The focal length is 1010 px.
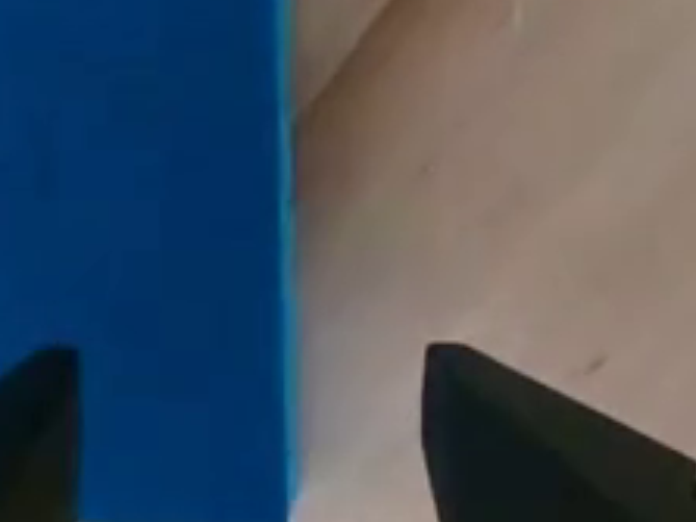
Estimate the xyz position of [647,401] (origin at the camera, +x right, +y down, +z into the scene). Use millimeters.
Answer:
(37, 18, 139)

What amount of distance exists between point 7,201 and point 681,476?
82 millimetres

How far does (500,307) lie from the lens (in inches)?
5.36

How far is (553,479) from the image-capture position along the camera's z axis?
0.080 meters

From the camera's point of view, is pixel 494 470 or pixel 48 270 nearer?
pixel 494 470

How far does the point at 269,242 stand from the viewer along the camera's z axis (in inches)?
4.78

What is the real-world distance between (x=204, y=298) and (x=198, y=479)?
0.025 meters

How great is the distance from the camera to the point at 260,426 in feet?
0.420

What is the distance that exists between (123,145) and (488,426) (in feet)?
0.182

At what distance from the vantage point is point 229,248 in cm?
12.2

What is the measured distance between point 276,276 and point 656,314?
0.049 metres

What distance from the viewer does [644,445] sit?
85mm

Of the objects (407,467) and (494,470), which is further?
(407,467)

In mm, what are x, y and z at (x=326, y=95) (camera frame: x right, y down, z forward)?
(-3, -21, 129)

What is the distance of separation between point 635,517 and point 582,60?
0.226 ft

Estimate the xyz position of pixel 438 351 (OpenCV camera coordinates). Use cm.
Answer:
(0.9, 0.9, 10.8)

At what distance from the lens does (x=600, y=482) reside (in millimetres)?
77

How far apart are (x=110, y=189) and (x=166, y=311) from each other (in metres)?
0.017

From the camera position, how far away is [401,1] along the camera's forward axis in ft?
0.412

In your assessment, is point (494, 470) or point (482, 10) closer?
point (494, 470)

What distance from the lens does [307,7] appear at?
12.6cm
